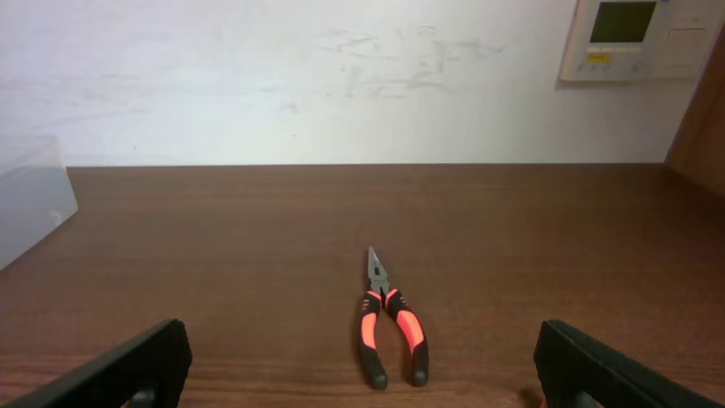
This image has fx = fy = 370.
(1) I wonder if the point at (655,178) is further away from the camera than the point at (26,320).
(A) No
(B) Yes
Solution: B
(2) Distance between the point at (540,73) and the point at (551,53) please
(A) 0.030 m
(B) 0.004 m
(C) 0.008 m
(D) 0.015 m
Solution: A
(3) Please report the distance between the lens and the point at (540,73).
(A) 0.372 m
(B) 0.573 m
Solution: B
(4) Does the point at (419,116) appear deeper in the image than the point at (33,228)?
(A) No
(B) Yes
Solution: B
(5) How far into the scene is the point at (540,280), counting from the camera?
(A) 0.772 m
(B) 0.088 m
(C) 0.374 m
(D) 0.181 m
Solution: C
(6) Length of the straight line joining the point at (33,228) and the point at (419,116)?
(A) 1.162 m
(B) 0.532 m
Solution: B
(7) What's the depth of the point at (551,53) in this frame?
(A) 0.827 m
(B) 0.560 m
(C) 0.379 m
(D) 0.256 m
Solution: B
